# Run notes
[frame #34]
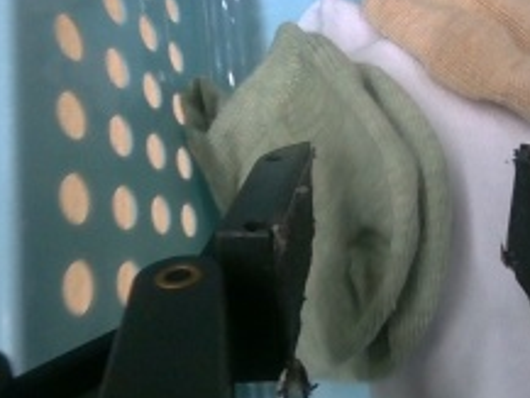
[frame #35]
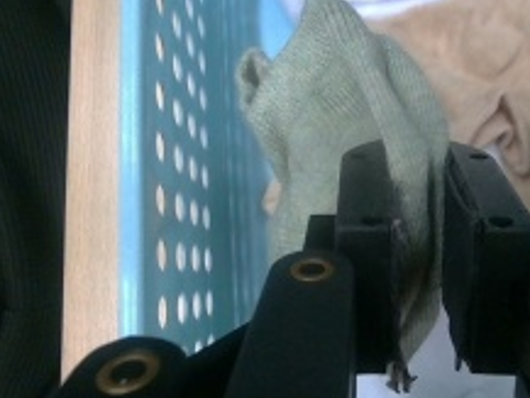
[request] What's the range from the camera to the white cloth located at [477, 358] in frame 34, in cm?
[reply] 11.8 centimeters or so.
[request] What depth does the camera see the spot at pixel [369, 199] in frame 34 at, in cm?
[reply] About 9.0 centimeters from the camera.
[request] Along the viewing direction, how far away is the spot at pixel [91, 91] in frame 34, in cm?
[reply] Roughly 10.7 centimeters from the viewpoint.
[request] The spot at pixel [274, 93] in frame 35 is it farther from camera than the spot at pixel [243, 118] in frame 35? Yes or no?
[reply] no
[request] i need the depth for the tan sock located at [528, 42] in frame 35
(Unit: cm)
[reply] Its depth is about 20.0 centimeters.
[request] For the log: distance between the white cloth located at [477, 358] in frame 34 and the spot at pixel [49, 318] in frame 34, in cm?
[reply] Roughly 8.8 centimeters.
